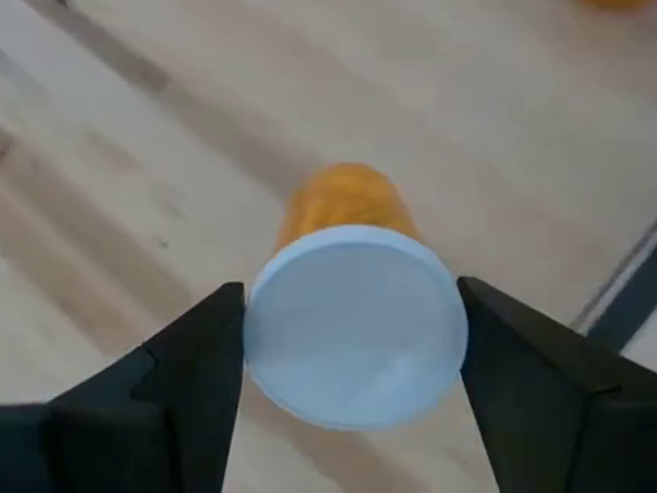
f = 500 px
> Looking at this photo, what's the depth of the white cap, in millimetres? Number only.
93
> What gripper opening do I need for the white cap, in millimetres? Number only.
42
